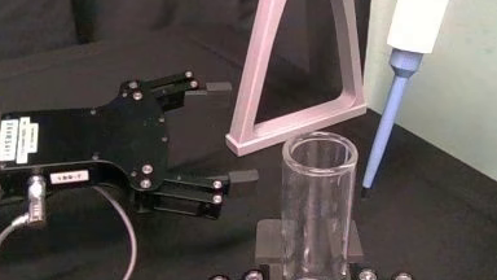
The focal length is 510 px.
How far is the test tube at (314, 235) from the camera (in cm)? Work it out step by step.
Real size ≈ 1.8 cm
Opposite edges: (281, 234), (347, 236)
Size in pixels = √((347 - 281)² + (236 - 234)²) = 66 px
Distance = focal length × real size / size in pixels = 510 × 1.8 / 66 = 13.9 cm
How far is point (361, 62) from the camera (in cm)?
99.5
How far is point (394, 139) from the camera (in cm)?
52.9
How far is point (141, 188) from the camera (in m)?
0.290
